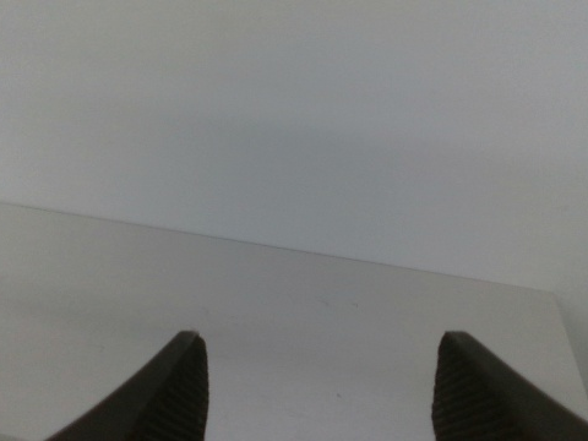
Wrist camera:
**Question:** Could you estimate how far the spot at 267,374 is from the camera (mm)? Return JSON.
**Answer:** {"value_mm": 514}

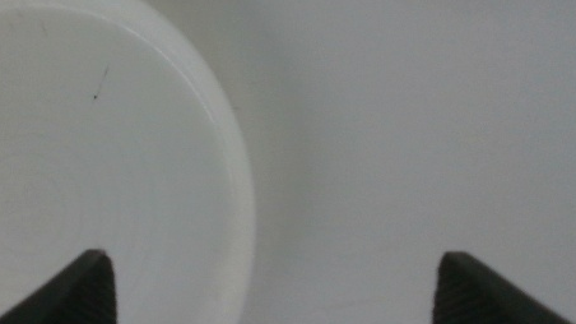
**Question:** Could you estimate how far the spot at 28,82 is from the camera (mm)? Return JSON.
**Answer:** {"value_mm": 212}

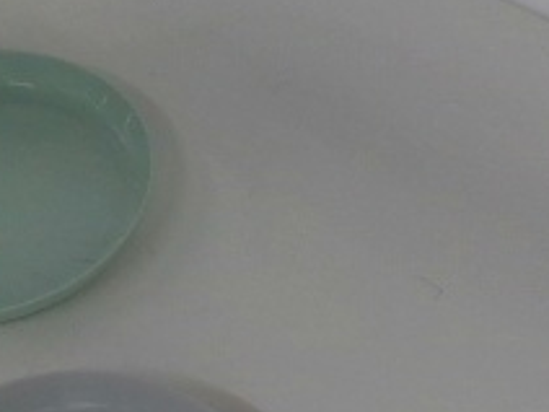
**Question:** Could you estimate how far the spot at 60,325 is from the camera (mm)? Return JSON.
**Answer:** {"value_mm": 561}

